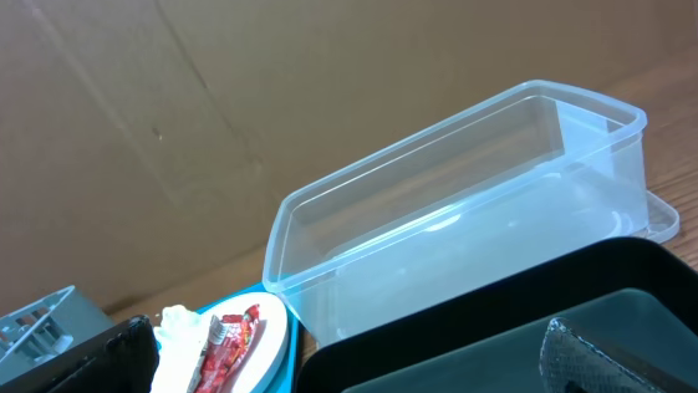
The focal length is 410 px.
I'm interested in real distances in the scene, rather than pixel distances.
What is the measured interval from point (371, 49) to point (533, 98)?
0.746ft

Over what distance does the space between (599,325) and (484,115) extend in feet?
0.809

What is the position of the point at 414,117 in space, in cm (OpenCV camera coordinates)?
(9.7, -11.6, 59.3)

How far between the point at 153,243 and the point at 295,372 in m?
0.411

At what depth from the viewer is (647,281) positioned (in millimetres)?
273

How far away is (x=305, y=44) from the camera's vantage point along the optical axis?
544 mm

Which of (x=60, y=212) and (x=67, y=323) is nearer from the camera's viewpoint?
(x=67, y=323)

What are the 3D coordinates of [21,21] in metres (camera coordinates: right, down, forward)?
(-0.426, -0.228, 0.516)

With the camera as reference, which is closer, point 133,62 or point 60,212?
point 133,62

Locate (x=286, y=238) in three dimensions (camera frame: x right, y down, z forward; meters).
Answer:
(-0.063, 0.042, 0.410)

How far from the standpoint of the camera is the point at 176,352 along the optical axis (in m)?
0.425

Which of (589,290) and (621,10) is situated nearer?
(589,290)

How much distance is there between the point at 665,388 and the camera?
6.2 centimetres

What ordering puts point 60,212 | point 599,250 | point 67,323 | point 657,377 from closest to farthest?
1. point 657,377
2. point 599,250
3. point 67,323
4. point 60,212

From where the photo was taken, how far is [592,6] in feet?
1.764

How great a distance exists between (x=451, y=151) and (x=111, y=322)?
0.584 meters

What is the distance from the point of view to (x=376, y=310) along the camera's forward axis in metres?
0.327

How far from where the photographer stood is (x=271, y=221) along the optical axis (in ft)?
2.140

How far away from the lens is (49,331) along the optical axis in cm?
53.7

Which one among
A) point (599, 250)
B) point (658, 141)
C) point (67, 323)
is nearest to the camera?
point (599, 250)

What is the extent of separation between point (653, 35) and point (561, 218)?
17.49 inches

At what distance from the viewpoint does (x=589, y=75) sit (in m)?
0.577

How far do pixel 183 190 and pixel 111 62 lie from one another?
0.203 metres
